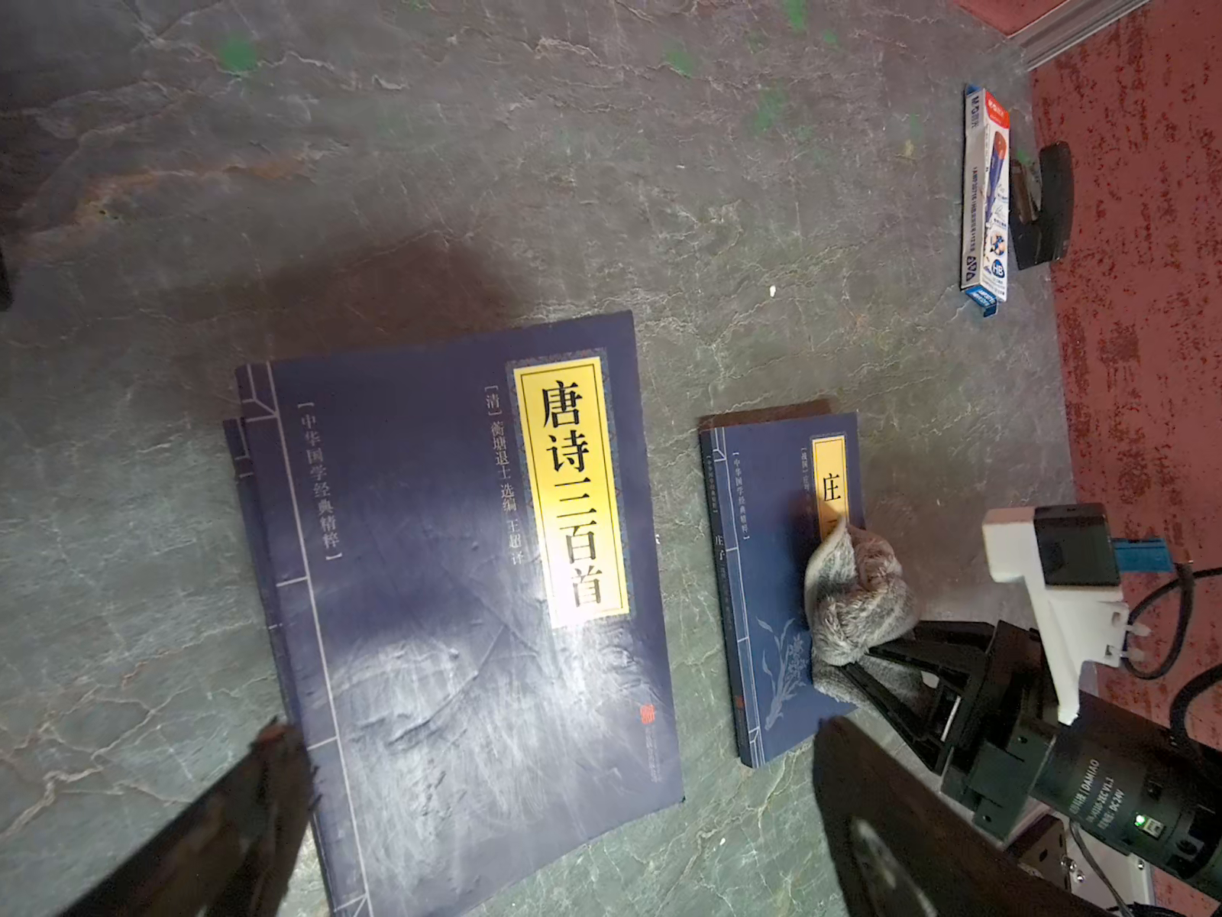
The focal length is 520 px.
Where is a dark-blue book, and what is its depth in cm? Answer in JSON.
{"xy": [448, 479], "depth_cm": 17.8}
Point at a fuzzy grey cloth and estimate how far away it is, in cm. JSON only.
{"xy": [861, 613], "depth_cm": 29.0}
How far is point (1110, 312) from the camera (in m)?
0.565
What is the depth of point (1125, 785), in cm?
23.3
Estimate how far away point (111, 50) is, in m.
0.187
